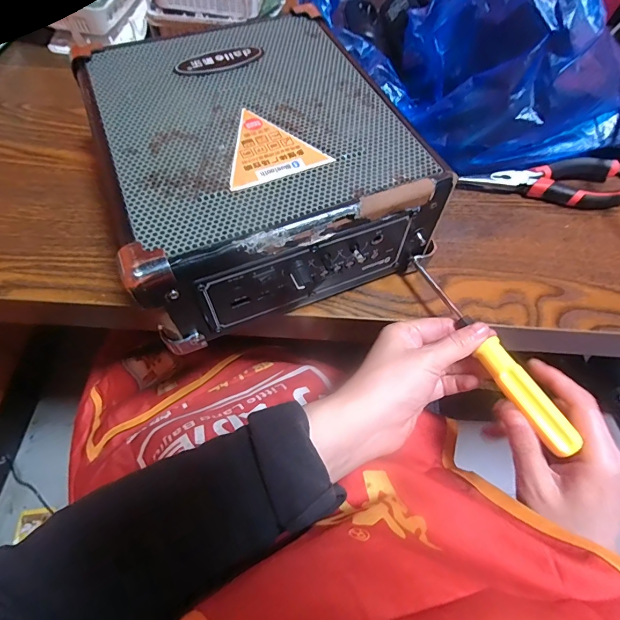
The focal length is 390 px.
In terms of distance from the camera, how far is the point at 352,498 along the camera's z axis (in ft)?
0.811

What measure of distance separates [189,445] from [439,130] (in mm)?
344

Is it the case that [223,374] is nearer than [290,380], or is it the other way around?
[290,380]

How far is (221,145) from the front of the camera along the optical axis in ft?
0.854

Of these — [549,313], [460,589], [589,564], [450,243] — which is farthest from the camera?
[450,243]

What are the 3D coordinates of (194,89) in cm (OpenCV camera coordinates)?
(-8.6, -16.3, 29.0)

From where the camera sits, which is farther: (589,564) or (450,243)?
(450,243)

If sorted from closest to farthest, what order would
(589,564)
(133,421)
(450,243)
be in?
(589,564), (450,243), (133,421)

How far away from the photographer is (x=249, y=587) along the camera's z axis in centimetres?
14.6

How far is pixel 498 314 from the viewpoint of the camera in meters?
0.310

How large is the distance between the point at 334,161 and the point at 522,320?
193 mm

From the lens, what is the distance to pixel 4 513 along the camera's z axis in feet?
2.781

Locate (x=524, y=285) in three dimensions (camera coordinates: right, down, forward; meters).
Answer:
(0.180, -0.021, 0.325)

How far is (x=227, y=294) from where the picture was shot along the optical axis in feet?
0.812

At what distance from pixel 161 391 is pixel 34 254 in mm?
169

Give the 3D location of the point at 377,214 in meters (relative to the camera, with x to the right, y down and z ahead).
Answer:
(0.042, -0.060, 0.243)

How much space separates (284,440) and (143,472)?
7.6 centimetres

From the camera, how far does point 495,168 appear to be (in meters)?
0.377

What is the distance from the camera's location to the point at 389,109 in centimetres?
28.0

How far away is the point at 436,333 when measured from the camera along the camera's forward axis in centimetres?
28.3

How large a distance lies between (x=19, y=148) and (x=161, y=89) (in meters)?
0.200

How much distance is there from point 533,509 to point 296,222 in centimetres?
22.9

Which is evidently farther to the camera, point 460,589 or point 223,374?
point 223,374
